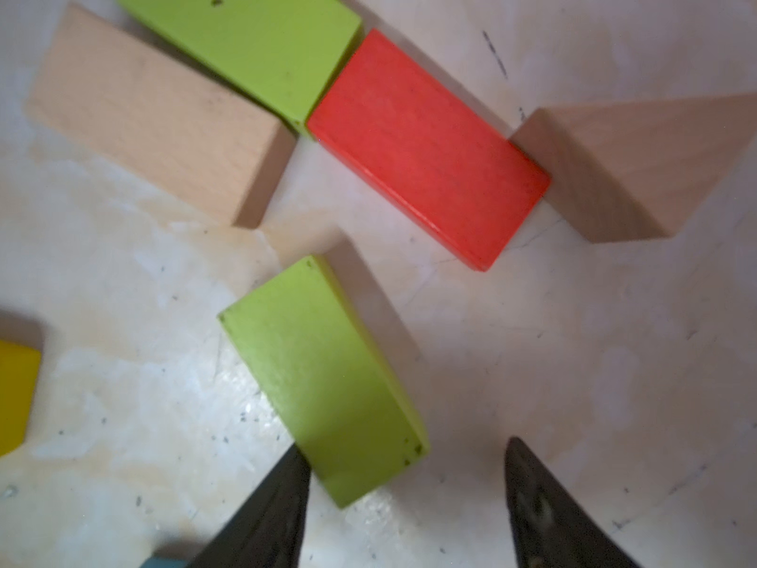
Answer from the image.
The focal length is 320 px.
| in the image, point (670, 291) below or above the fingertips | Above |
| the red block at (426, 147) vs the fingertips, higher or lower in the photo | Higher |
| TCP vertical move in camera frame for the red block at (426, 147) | Up |
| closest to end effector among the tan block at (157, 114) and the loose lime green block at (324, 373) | The loose lime green block |
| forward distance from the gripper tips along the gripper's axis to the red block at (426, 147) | 0.03 m |
